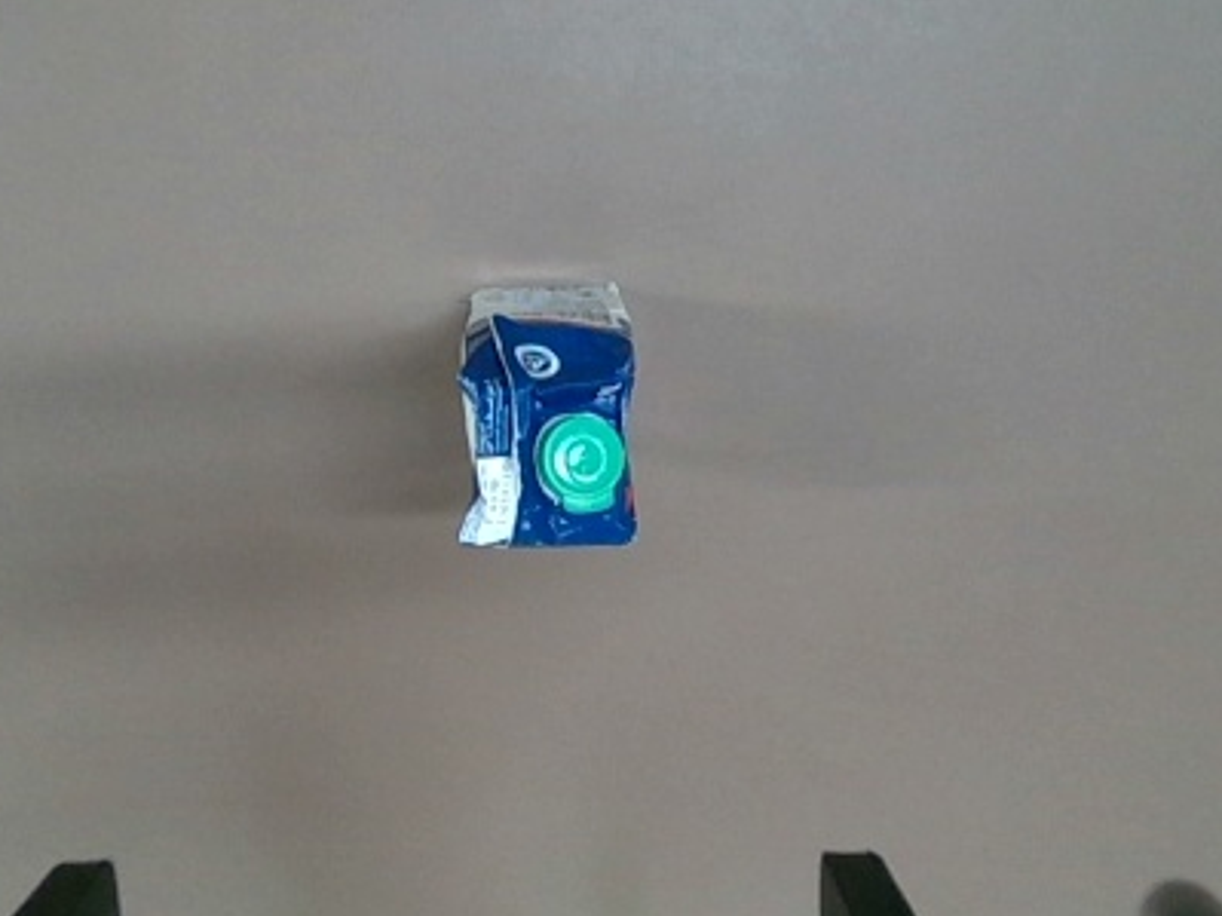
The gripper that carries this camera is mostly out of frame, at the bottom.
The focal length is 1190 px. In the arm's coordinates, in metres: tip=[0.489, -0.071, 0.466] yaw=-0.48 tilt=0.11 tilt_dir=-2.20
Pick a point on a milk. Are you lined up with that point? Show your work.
Milk: pixel (549, 461)
Going straight down, the gripper lands at: (524, 435)
Gap right in the picture: about 0.009 m
Gap up in the picture: about -0.009 m
Picture right, in the arm's axes = (cos(yaw), sin(yaw)) = (cos(-0.48), sin(-0.48)) = (0.887, -0.462)
Picture up, in the arm's axes = (-sin(yaw), cos(yaw)) = (0.462, 0.887)
Move = gap right * picture right + gap up * picture up = 0.009 * (0.887, -0.462) + (-0.009) * (0.462, 0.887) = (0.004, -0.012) m
Target = tip + move = (0.489, -0.071) + (0.004, -0.012) = (0.493, -0.083) m
Distance to move = sqrt(0.004^2 + (-0.012)^2) = 0.013 m
Lined up (within 0.02 m)? 0.013 < 0.02, so yes
